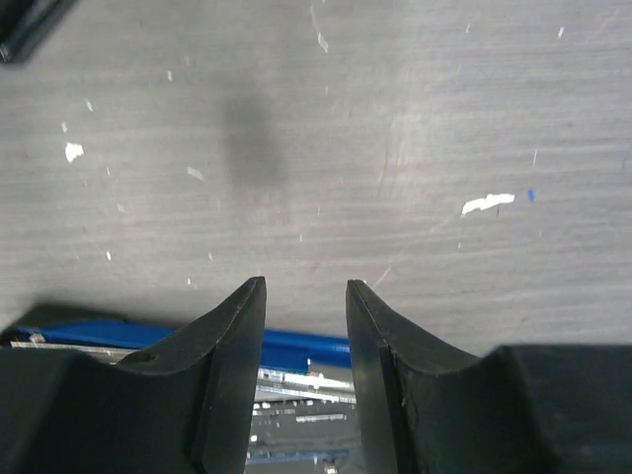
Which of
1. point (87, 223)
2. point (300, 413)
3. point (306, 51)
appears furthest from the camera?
point (300, 413)

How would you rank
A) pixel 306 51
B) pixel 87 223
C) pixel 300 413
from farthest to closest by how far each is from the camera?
1. pixel 300 413
2. pixel 87 223
3. pixel 306 51

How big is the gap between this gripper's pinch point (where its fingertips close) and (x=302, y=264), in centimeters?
9.4

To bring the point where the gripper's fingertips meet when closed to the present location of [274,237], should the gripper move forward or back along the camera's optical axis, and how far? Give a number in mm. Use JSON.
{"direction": "forward", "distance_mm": 85}

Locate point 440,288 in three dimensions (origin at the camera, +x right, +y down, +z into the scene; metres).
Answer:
(0.086, 0.031, 0.256)

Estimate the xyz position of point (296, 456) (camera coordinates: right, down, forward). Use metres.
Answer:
(-0.012, 0.178, 0.318)

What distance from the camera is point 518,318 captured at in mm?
271

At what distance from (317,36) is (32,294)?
9.06 inches

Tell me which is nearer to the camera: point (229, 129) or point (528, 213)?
point (229, 129)

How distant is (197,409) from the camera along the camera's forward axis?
0.06 metres

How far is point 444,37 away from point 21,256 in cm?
26.8

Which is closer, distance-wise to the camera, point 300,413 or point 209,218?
point 209,218

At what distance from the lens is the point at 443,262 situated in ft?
0.81

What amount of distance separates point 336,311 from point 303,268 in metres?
0.04

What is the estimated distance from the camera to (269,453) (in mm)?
316

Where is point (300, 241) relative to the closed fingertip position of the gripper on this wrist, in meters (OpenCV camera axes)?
(-0.004, -0.018, 0.086)

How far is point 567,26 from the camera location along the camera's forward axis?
19.2 centimetres

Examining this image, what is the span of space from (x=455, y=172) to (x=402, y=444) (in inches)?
7.33

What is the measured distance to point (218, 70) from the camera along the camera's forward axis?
0.633 feet

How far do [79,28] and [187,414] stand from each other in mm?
200

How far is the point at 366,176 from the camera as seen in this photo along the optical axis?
0.22 m

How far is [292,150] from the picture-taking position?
0.696 ft

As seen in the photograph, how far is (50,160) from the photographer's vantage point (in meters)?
0.21

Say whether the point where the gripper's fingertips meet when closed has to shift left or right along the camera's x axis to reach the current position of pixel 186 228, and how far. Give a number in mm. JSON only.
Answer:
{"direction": "left", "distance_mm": 71}

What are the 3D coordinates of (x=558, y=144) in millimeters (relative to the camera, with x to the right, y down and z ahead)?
(141, -55, 218)

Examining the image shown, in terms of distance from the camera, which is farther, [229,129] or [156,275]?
[156,275]

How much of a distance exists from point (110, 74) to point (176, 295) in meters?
0.13
